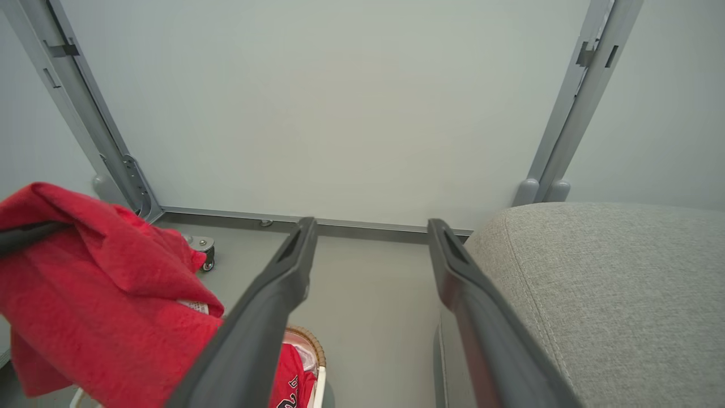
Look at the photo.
From the camera's viewpoint, the farther of the surface at column 289, row 73 and the surface at column 293, row 190 is the surface at column 293, row 190.
The picture puts the surface at column 225, row 85 at a depth of 55.6 centimeters.
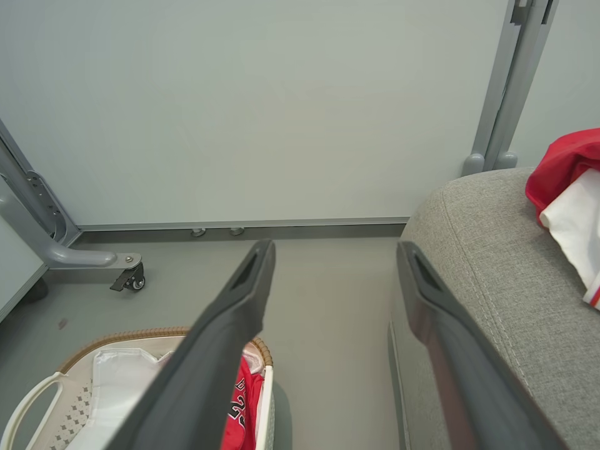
From the camera's viewpoint, the farther of the surface at column 470, row 382 and the surface at column 552, row 202 is the surface at column 552, row 202.
The picture puts the surface at column 252, row 220 at a depth of 75.3 centimeters.
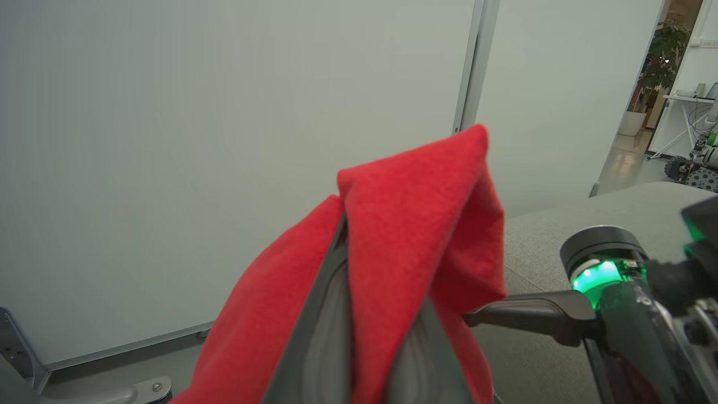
From the camera's viewpoint, the farther of the surface at column 422, row 32 and the surface at column 105, row 247 is the surface at column 422, row 32.
The picture puts the surface at column 339, row 90 at a depth of 55.6 centimeters.
